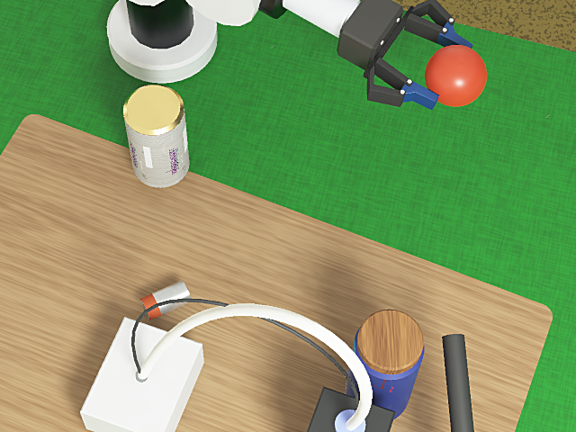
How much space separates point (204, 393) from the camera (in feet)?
4.10

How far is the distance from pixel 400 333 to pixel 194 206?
341mm

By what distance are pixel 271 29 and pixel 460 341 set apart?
53.5 cm

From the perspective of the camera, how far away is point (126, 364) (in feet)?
3.95

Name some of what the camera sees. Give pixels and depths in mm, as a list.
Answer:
- jar (389,357): 1112 mm
- can (157,135): 1267 mm

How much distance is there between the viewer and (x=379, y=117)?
1.43 m

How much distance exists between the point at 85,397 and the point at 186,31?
1.505 ft

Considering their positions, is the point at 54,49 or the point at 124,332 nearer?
the point at 124,332

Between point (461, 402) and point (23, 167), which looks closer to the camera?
point (461, 402)

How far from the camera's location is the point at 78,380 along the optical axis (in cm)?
125.5

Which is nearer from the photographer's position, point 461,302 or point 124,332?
point 124,332

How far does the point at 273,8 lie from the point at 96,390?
44.2 centimetres

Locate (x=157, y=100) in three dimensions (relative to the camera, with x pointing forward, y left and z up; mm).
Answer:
(1282, 142, 126)

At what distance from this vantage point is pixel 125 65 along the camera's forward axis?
1.43 m

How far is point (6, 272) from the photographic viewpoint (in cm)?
131.4

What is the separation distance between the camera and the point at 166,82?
4.712 feet

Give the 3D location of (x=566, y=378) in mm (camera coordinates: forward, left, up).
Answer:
(1269, -300, -175)

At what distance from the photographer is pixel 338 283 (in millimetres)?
1317
